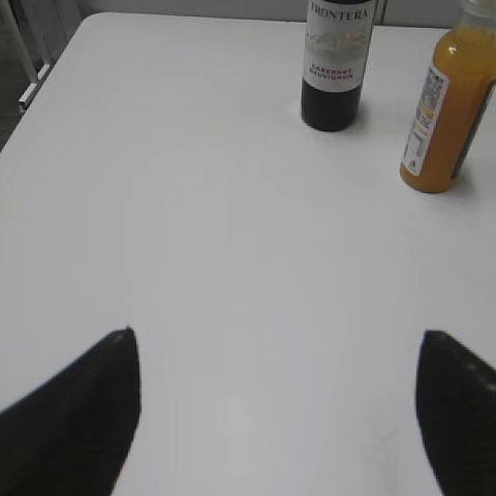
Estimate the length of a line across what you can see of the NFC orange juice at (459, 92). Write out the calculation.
Physical size ≈ 5.2 cm
Edges: (425, 82), (489, 101)
Size in pixels = √((489 − 425)² + (101 − 82)²) = 67 px
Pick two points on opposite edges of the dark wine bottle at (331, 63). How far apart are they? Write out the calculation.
Physical size ≈ 5.9 cm
Edges: (304, 61), (364, 67)
Size in pixels = √((364 − 304)² + (67 − 61)²) = 60 px
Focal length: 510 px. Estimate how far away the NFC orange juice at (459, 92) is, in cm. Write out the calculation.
Depth = focal length × physical size ÷ size in pixels = 510 × 5.2 ÷ 67 = 39.6 cm
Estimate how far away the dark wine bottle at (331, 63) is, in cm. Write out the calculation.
Depth = focal length × physical size ÷ size in pixels = 510 × 5.9 ÷ 60 = 50.1 cm
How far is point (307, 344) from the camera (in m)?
0.376
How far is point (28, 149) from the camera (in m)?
0.529
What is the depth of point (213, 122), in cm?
55.1
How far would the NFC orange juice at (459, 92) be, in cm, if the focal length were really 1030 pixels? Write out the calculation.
Depth = focal length × physical size ÷ size in pixels = 1030 × 5.2 ÷ 67 = 79.9 cm
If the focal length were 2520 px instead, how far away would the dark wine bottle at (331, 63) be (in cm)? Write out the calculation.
Depth = focal length × physical size ÷ size in pixels = 2520 × 5.9 ÷ 60 = 247.8 cm
